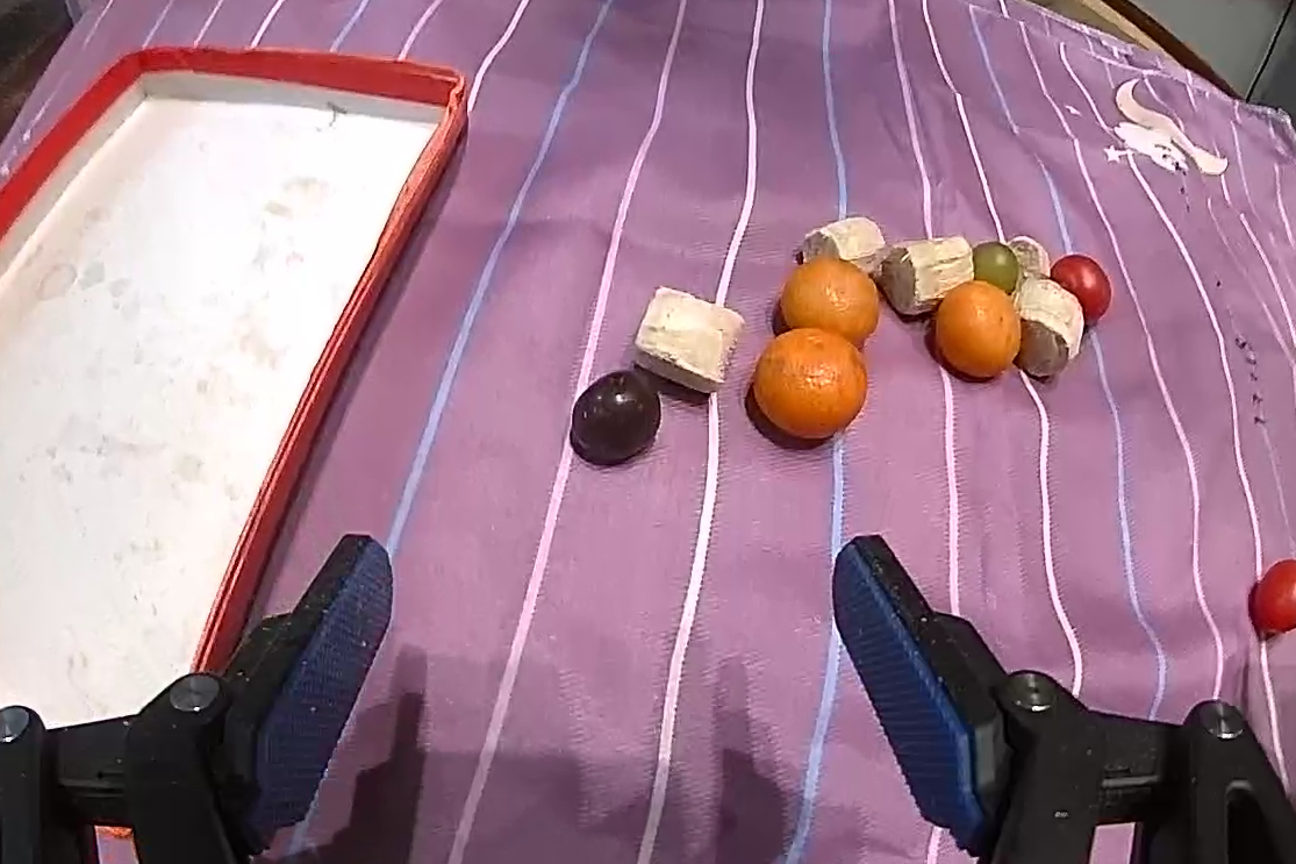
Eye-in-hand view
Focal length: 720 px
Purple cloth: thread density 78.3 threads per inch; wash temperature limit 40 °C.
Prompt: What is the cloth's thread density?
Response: 78.3 threads per inch

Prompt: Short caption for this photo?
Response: Robot gripper facing assorted produce on striped cloth

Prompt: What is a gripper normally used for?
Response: Grasping and holding objects

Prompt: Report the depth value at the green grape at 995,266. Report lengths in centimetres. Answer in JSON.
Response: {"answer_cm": 26}

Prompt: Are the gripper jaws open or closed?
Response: The gripper jaws are open.

